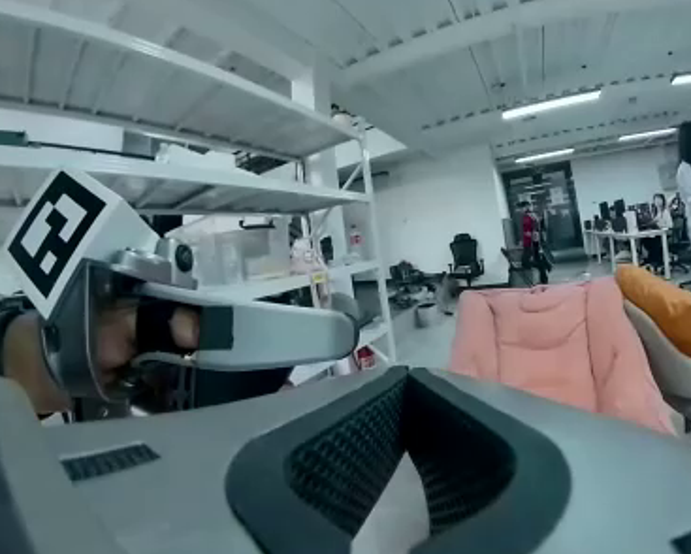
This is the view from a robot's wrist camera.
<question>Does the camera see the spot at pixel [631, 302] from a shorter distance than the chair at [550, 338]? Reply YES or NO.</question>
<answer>YES</answer>
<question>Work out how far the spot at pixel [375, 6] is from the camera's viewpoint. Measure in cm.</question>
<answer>around 152.8 cm</answer>
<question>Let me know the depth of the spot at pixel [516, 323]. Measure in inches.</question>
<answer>around 37.4 in</answer>
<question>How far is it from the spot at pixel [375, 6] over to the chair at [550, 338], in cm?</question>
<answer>around 240.4 cm</answer>
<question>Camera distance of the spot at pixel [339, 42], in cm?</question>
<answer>around 195.7 cm</answer>
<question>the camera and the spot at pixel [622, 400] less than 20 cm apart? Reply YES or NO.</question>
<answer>NO</answer>
